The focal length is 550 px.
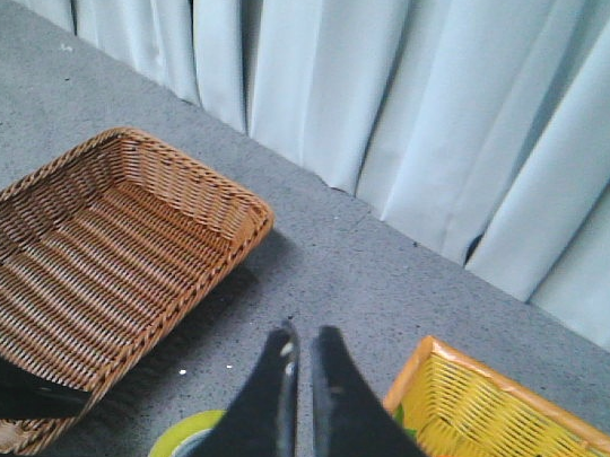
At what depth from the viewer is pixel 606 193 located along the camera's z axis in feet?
1.740

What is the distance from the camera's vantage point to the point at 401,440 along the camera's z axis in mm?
73

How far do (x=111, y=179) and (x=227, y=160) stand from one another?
15.2 cm

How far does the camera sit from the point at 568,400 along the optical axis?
0.550 metres

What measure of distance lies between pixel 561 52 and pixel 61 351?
1.639 ft

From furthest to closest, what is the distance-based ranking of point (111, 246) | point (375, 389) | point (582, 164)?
1. point (111, 246)
2. point (375, 389)
3. point (582, 164)

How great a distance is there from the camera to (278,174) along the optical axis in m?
0.724

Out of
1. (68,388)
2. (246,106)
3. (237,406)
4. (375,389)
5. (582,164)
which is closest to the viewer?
(237,406)

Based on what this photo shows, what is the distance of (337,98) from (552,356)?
35.8 centimetres

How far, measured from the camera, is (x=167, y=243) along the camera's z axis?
23.84 inches

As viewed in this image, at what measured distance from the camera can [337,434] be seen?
0.244ft

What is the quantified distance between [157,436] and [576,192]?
1.410ft

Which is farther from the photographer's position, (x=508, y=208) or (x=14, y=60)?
(x=14, y=60)

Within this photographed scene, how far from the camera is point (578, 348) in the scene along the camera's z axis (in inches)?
23.45

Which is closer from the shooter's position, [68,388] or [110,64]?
[68,388]

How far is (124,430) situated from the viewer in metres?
0.478

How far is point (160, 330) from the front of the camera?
47.2 centimetres

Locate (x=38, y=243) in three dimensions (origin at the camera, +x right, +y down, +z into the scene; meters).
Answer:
(-0.281, 0.015, 0.585)

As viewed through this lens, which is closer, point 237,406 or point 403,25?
point 237,406

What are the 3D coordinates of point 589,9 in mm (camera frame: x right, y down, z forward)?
(219, -169, 430)

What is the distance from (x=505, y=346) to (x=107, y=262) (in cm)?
42.4

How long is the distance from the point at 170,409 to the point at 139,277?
14.3 centimetres

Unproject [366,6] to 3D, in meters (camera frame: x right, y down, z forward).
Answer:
(0.060, -0.218, 0.541)
